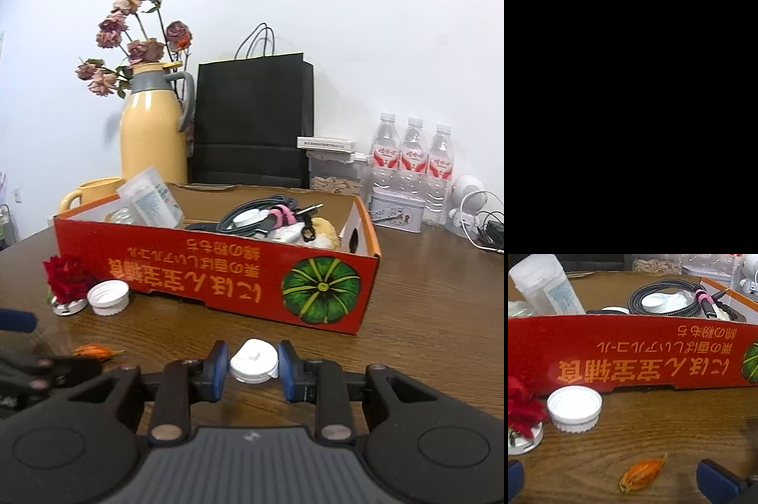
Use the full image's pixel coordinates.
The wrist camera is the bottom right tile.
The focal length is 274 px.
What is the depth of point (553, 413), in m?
0.195
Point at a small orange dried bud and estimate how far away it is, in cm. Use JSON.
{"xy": [641, 474], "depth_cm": 16.1}
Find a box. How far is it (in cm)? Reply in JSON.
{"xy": [619, 355], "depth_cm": 21.3}
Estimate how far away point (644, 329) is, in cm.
20.3
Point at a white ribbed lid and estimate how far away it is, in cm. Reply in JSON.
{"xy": [575, 407], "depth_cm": 20.1}
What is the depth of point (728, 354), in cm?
23.3
